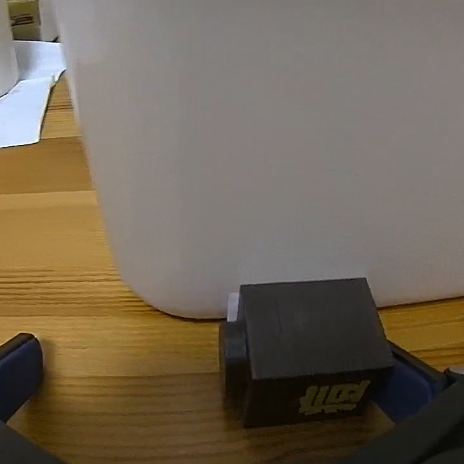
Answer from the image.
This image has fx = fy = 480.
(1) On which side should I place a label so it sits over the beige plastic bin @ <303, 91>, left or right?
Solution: Right
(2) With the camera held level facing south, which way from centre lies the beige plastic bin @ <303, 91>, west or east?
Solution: West
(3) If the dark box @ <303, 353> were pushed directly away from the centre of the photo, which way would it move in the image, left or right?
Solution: Right
